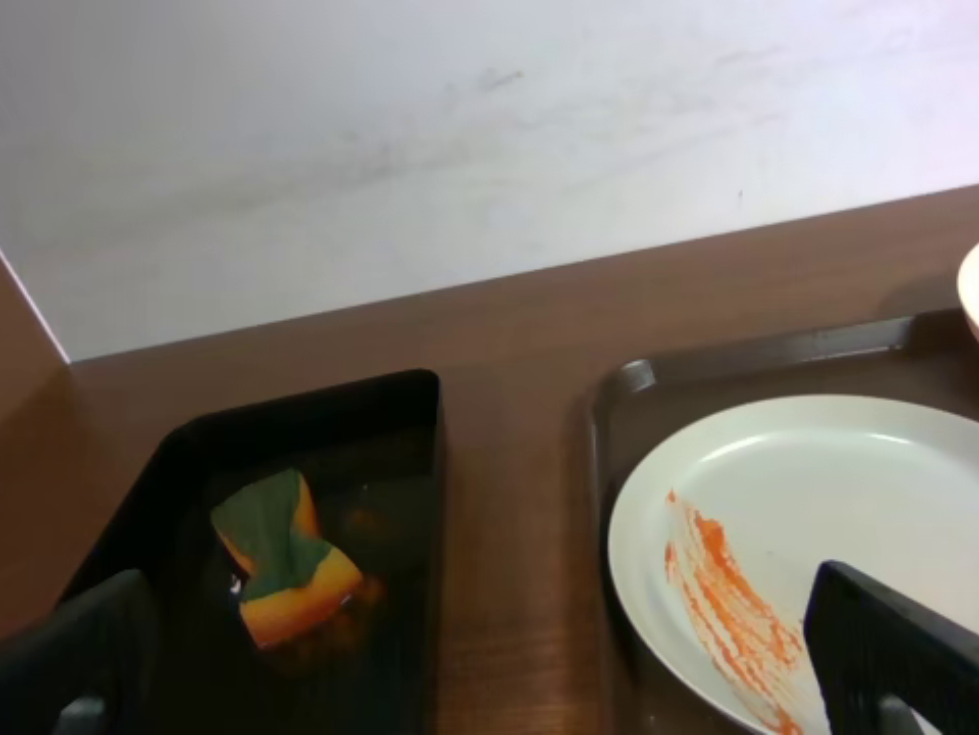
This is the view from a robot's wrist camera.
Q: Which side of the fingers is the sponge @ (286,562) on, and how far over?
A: left 3.8 in
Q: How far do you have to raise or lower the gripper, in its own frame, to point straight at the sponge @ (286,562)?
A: down 5.9 in
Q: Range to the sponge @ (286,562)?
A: 12.4 in
